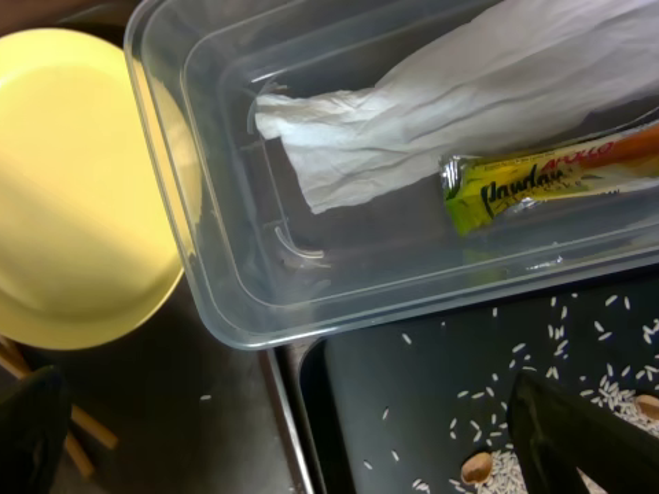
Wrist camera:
Report the distance the white napkin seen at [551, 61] lies ahead of the fingertips along the gripper's heading. Use m. Reply in plain English.
=> The white napkin lies ahead of the gripper tips, along the gripper axis, by 0.158 m.
How far apart sideways are the gripper tips and the white napkin, and in what direction, in m? Reply in plain English.
=> Laterally, the white napkin lies away from the gripper tips by 0.127 m right.
What is the lateral distance, with direction, from the gripper tips to the yellow plate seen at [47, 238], in m? Reply in plain English.
=> To be in line with the yellow plate, the fingertips should slide 0.152 m left.
